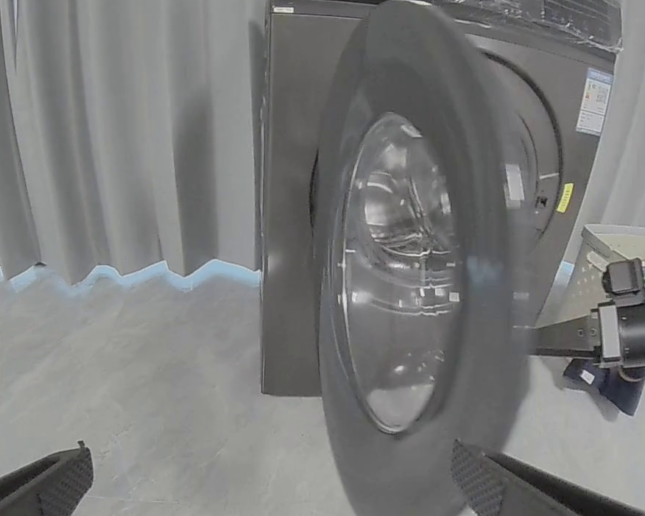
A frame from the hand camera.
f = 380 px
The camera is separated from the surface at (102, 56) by 83.9 cm.
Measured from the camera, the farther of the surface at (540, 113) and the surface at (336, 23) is the surface at (540, 113).
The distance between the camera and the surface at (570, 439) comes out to 75.3 cm.
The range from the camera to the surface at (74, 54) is 84.8 cm.
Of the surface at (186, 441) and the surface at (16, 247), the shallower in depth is the surface at (186, 441).
